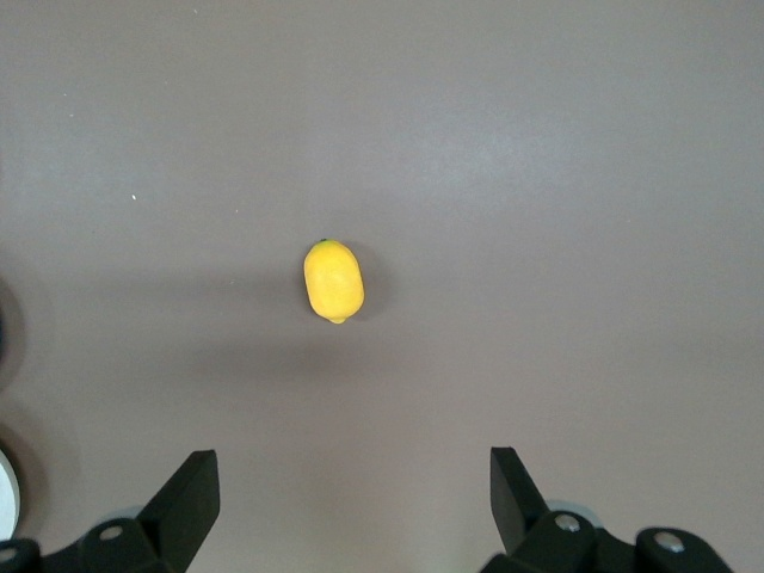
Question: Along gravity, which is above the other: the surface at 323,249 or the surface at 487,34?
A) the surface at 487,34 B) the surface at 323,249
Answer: B

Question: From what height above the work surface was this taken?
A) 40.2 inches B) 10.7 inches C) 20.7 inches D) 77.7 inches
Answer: C

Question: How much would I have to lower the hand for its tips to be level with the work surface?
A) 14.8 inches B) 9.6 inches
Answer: A

